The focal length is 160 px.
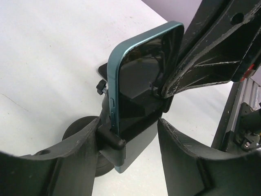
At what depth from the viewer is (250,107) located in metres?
0.549

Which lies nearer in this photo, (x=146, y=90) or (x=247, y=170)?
(x=247, y=170)

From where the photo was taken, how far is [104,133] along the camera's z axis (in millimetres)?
122

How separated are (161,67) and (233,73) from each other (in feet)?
0.214

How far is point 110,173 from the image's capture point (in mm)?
286

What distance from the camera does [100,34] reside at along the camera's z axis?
0.480m

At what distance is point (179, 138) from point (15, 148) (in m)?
0.273

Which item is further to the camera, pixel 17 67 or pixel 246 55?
pixel 17 67

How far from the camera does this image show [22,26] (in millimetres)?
386

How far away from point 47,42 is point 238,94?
0.645 m

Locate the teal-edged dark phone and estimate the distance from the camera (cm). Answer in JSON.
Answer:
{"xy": [138, 82], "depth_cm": 11.6}

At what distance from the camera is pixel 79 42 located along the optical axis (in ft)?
1.411

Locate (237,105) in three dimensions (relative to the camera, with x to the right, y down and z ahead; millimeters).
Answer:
(357, 20, 534)

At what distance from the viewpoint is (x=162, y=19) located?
68.7 centimetres

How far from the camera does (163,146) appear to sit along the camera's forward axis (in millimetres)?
122

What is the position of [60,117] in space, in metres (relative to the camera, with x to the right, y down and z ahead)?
(-0.138, 0.034, 0.306)

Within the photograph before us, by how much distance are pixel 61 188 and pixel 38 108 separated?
0.276 m

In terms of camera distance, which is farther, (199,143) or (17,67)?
(17,67)
